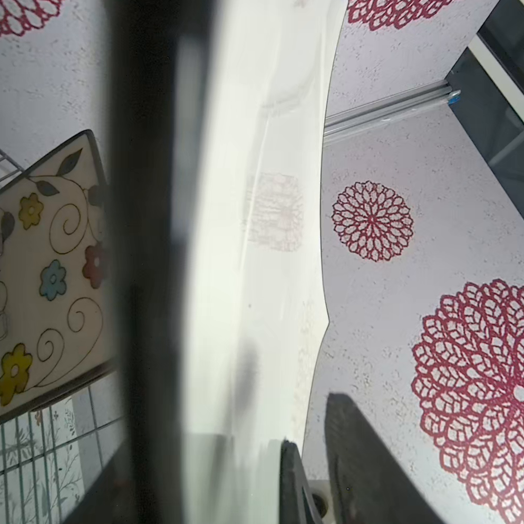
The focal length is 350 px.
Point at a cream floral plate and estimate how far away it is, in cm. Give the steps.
Position in the image: (32, 292)
Endpoints: (27, 170), (41, 407)
Apparent size = sqrt((41 - 27)**2 + (407 - 170)**2) = 237 px
True size ~ 21.9 cm
Depth = focal length * true size / apparent size = 350 * 21.9 / 237 = 32.3 cm
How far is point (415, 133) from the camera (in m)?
0.835
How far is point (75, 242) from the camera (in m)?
0.339
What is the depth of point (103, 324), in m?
0.306
